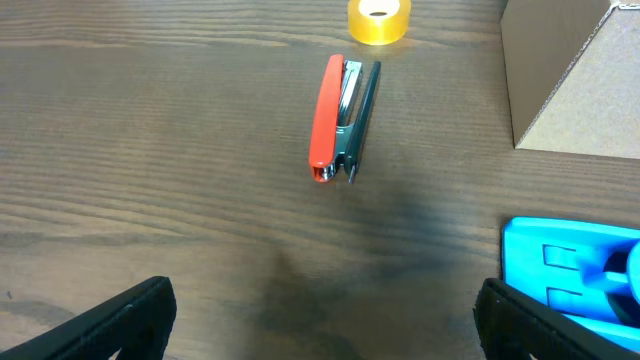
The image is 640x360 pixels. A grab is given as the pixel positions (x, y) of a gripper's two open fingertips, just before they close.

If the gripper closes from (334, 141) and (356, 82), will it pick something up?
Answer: No

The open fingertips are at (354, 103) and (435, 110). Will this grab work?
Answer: No

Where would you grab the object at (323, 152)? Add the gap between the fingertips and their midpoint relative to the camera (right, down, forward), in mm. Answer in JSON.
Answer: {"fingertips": [[306, 112], [385, 118]], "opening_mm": 57, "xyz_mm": [16, -46, 231]}

